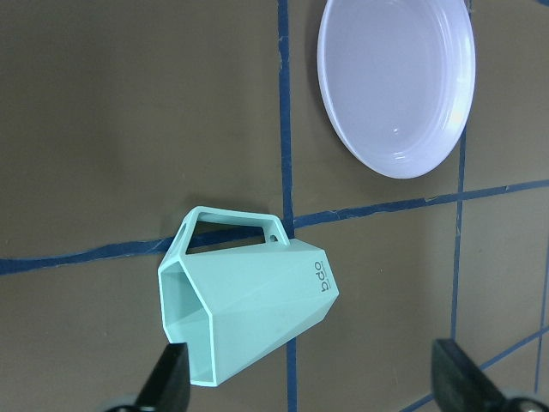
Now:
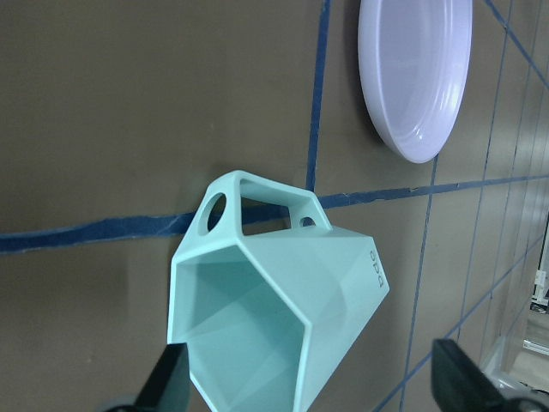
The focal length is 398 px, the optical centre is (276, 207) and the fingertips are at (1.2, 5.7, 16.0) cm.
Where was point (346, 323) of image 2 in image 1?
[264, 317]
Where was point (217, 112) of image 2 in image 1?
[187, 164]
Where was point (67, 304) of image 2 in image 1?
[87, 298]
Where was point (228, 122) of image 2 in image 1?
[197, 170]
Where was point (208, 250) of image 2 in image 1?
[169, 264]
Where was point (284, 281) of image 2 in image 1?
[205, 286]
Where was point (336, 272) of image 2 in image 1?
[262, 280]
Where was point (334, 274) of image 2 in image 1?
[259, 281]
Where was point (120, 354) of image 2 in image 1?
[126, 332]
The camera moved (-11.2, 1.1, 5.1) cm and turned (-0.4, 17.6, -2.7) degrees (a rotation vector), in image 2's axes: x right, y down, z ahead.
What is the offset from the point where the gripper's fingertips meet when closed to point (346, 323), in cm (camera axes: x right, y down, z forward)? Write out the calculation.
In image 1: (264, 317)
Lens distortion: small
With the camera's turn undone = (264, 317) rotated by (0.4, -17.6, 2.7) degrees = (131, 317)
Disparity in x = 131 − 346 = -215 px
Pixels from centre = 131 − 276 = -145 px
Depth = (focal length × move right − pixels from centre × move ahead) / disparity = (398 × (-11.2) − (-145) × 5.1) / (-215) = (-4457.6 − (-739.5)) / (-215) = -3718.1 / (-215) = 17.3 cm
Right of the camera = (x − centre x) × depth / focal length = (346 − 276) × 17.3 / 398 = 3.0 cm
Down from the camera = (y − centre y) × depth / focal length = (323 − 207) × 17.3 / 398 = 5.0 cm
Offset = (right, down, depth) − fingertips = (3.0, 5.0, 17.3) − (1.2, 5.7, 16.0) = (1.8, -0.7, 1.3) cm
Would the fingertips close on that exact spot? maybe
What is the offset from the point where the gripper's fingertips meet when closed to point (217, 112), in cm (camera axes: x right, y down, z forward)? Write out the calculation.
In image 1: (187, 164)
Lens distortion: small
With the camera's turn undone = (187, 164) rotated by (0.4, -17.6, 2.7) degrees = (47, 148)
Disparity in x = 47 − 217 = -170 px
Pixels from centre = 47 − 276 = -229 px
Depth = (focal length × move right − pixels from centre × move ahead) / disparity = (398 × (-11.2) − (-229) × 5.1) / (-170) = (-4457.6 − (-1167.9)) / (-170) = -3289.7 / (-170) = 19.4 cm
Right of the camera = (x − centre x) × depth / focal length = (217 − 276) × 19.4 / 398 = -2.9 cm
Down from the camera = (y − centre y) × depth / focal length = (112 − 207) × 19.4 / 398 = -4.6 cm
Offset = (right, down, depth) − fingertips = (-2.9, -4.6, 19.4) − (1.2, 5.7, 16.0) = (-4.1, -10.3, 3.4) cm
Would the fingertips close on that exact spot? no
